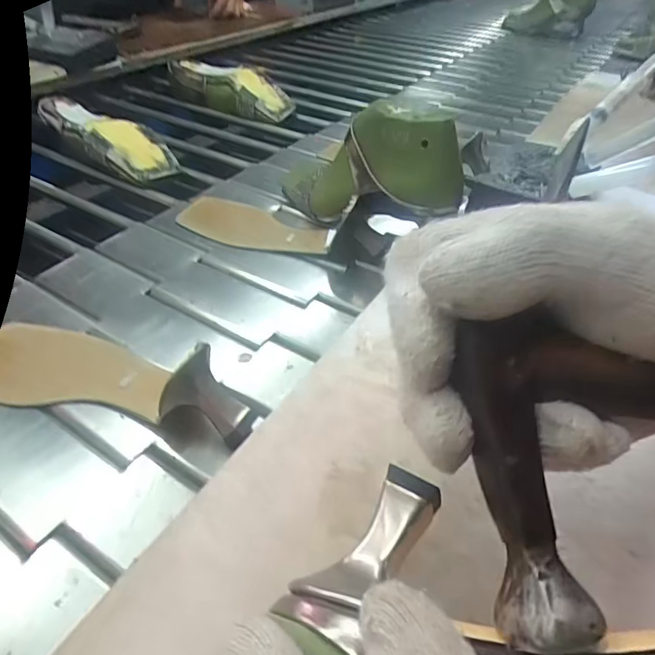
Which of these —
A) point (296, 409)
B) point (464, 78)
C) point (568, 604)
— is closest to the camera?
point (568, 604)

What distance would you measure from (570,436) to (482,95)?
0.89m

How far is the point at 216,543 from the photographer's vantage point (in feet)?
0.70

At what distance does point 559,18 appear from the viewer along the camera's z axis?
1327 mm

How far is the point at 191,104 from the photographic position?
0.82m

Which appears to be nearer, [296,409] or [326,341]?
[296,409]

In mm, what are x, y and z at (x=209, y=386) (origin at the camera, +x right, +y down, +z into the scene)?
(-72, 36, 301)

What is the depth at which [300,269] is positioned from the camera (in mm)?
469

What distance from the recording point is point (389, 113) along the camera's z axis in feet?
1.39

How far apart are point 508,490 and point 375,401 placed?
133mm

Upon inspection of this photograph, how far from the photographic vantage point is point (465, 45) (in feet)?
4.10

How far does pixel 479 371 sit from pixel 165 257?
0.39 meters

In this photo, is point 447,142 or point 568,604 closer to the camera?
point 568,604

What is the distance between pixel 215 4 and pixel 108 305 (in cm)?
104.7

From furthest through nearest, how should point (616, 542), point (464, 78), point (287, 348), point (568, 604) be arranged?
point (464, 78) → point (287, 348) → point (616, 542) → point (568, 604)

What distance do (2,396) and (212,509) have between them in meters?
0.20

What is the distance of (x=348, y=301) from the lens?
0.44 m

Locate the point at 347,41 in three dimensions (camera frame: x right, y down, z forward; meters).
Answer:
(0.051, -0.720, 1.242)

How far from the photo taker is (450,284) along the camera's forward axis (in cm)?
14.1

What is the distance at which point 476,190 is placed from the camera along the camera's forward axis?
1.382 ft

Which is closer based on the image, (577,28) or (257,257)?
(257,257)

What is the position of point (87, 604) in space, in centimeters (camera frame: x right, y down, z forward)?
(-11.7, 13.5, 24.0)

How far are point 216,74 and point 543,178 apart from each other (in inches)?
22.95
